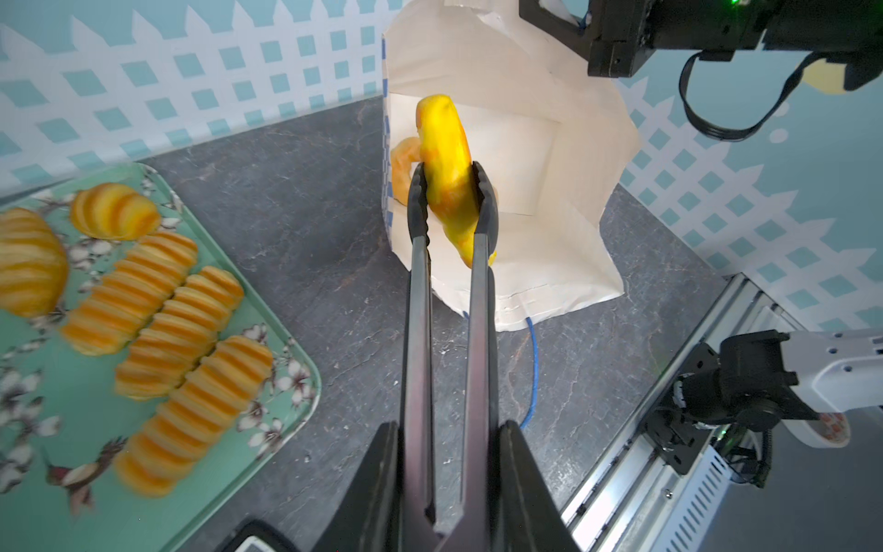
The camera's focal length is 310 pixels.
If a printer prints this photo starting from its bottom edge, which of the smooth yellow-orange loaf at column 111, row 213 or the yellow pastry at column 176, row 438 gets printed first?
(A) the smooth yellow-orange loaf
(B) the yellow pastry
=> (B)
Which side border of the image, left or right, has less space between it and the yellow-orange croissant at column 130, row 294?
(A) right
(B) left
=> (B)
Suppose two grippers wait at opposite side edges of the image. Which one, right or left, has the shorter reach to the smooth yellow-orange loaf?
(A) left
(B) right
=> (A)
